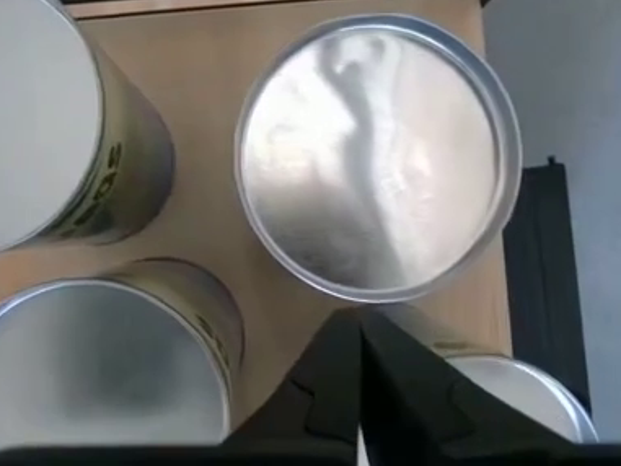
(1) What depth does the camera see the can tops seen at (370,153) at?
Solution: 12.7 cm
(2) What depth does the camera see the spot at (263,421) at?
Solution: 6.2 cm
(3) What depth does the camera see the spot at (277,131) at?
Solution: 12.6 cm
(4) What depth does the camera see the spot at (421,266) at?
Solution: 12.8 cm
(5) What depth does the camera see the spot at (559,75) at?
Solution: 124.0 cm
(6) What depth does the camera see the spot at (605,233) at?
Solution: 125.3 cm
